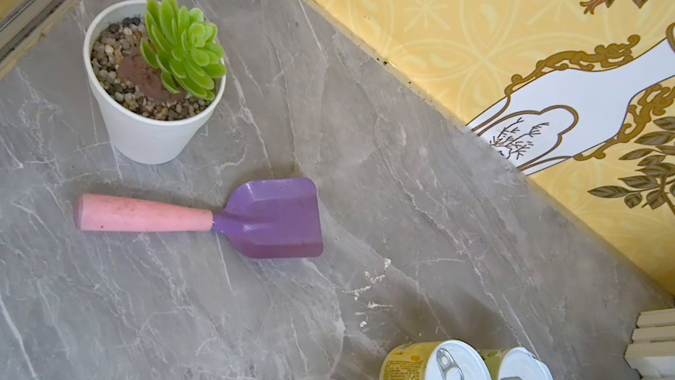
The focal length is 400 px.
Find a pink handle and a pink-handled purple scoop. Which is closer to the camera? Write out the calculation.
Pink handle: at (103, 213), depth ≈ 28.3 cm
Pink-handled purple scoop: at (268, 223), depth ≈ 35.5 cm
Comparison: 28.3 < 35.5
Closer to the camera: pink handle
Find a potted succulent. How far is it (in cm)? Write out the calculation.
Pixel: (150, 48)
Edge pixels: (95, 97), (223, 56)
Apparent size = √((223 - 95)² + (97 - 56)²) = 134 px
Physical size ≈ 8.5 cm
Depth = focal length × physical size / apparent size = 400 × 8.5 / 134 = 25.4 cm
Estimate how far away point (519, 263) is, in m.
0.494
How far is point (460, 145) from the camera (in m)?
0.512
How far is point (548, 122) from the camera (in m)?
0.500
